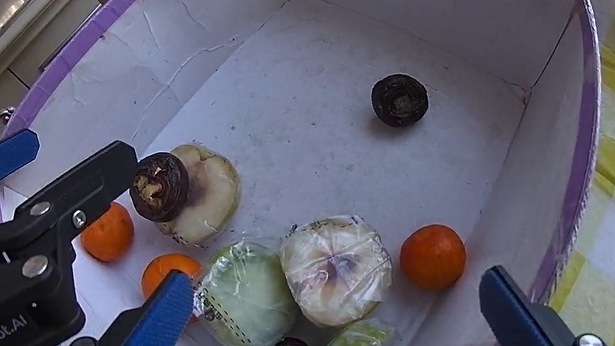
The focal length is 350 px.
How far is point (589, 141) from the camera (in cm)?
11.6
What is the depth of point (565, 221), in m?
0.11
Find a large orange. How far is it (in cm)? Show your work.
Position in the image: (431, 258)
Edges: (411, 280), (457, 234)
Size in the image = sqrt((457 - 411)^2 + (280 - 234)^2) = 65 px
Real size: about 3.7 cm
Depth = focal length * real size / size in the image = 350 * 3.7 / 65 = 19.9 cm
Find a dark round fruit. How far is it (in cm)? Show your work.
Position in the image: (396, 97)
Edges: (373, 109), (426, 91)
Size in the image = sqrt((426 - 373)^2 + (109 - 91)^2) = 56 px
Real size: about 4.0 cm
Depth = focal length * real size / size in the image = 350 * 4.0 / 56 = 25.0 cm
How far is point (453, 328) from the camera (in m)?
0.15
